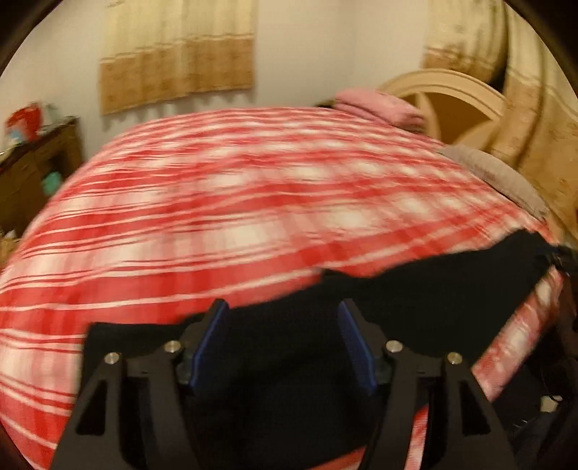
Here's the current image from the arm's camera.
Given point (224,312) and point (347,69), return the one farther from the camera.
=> point (347,69)
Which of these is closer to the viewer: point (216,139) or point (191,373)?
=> point (191,373)
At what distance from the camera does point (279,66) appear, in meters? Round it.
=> 1.64
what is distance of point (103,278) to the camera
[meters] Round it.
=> 0.20
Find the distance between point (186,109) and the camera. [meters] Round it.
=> 1.67
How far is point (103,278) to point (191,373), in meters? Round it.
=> 0.22
